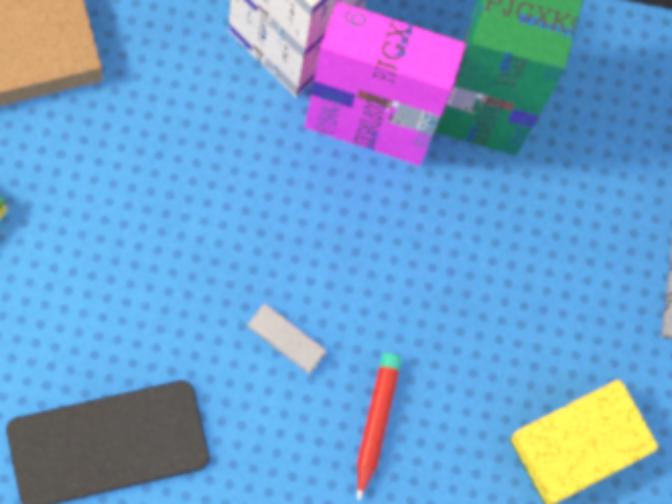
- Camera distance of the phone near x=106, y=444 (centimetres)? Tell me briefly.
- Roughly 148 cm.
- What's the z-distance of the block near x=287, y=338 from the camera (centimetres)? Tell me briefly.
- Around 151 cm.
- How far back from the lens is pixel x=301, y=336 (centimetres)? Tell me briefly.
- Around 151 cm.
- Estimate the distance between the camera and pixel x=392, y=155. Answer in centimetres. Tell me briefly.
- About 156 cm from the camera.
- Checking: how far is the block near x=287, y=338 from the box near x=512, y=55 (centimetres)? Answer in a sentence.
- That's roughly 29 cm.
- From this vantage point, how far off is pixel x=407, y=96 (centimetres)? Answer in a sentence.
- It's about 143 cm away.
